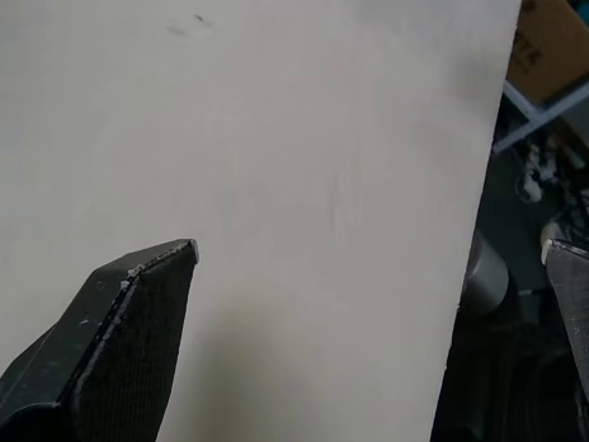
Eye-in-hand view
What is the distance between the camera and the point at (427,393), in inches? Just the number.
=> 5.6
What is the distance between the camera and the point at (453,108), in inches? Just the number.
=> 9.1
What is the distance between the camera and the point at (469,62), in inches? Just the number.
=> 10.2
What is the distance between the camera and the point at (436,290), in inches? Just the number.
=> 6.5
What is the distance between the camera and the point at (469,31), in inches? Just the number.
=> 10.9
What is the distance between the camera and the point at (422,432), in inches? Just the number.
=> 5.3
